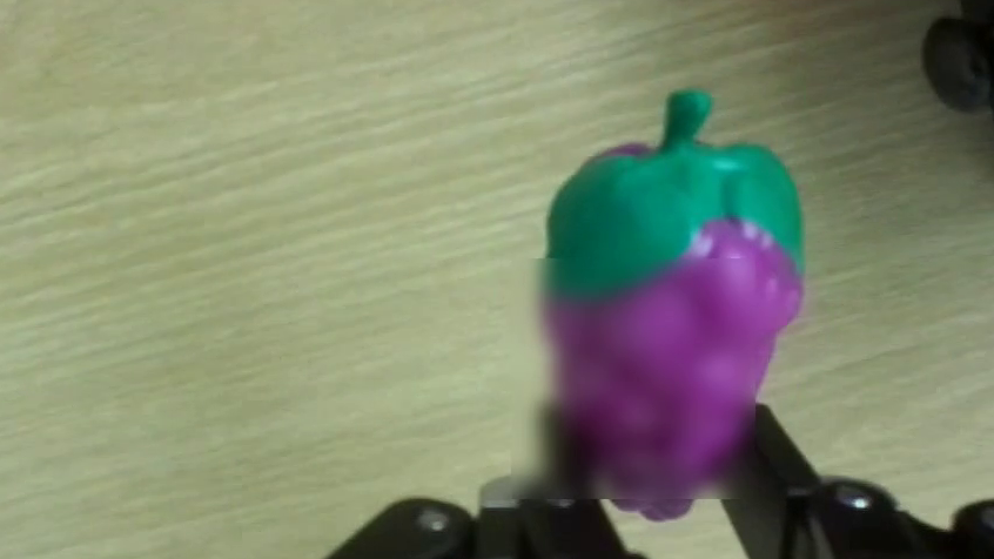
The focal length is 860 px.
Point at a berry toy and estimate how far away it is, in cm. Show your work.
Location: (676, 314)
Edges: (547, 249), (774, 349)
Apparent span = sqrt((774 - 547)**2 + (349 - 249)**2) = 248 px
Actual span ~ 4.0 cm
Distance = focal length * actual span / apparent span = 860 * 4.0 / 248 = 13.9 cm
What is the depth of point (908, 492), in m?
0.311
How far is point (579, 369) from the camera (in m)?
0.145
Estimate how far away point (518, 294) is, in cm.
27.3
